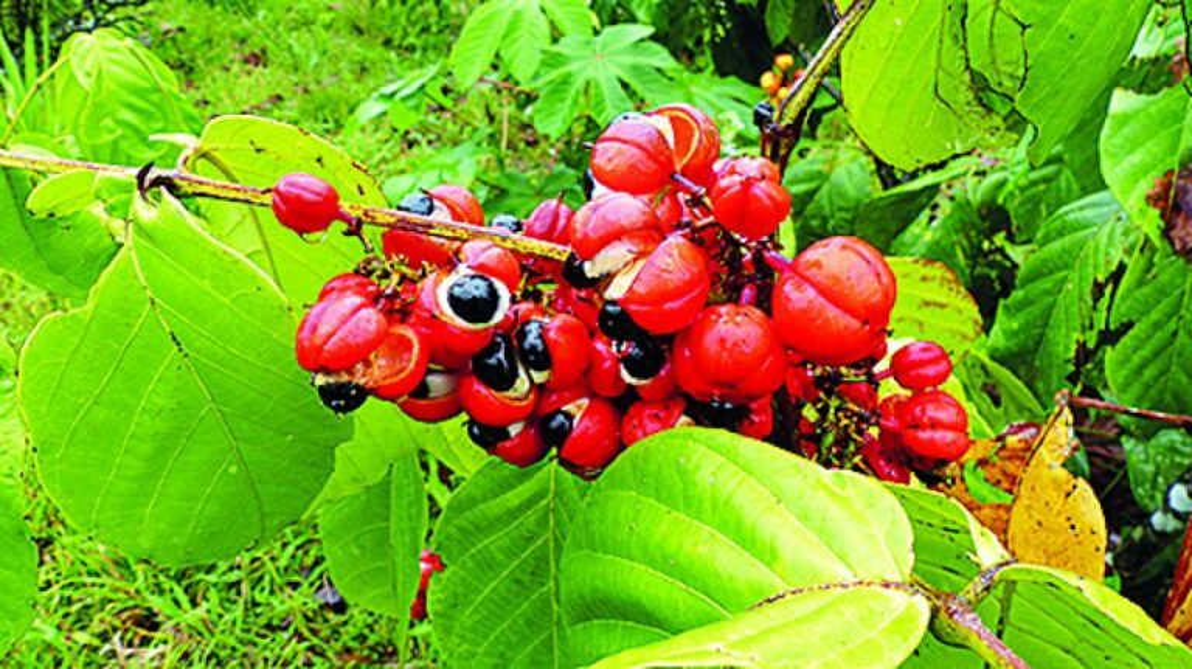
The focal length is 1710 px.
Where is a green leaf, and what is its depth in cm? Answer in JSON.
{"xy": [177, 401], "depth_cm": 35.4}
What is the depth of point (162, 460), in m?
0.36
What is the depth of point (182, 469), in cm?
35.9
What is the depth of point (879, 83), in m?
0.35
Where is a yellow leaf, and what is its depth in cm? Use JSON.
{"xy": [1057, 508], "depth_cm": 32.4}
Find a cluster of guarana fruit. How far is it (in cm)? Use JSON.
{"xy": [630, 318], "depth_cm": 32.4}
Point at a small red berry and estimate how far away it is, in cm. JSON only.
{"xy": [632, 157], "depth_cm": 33.5}
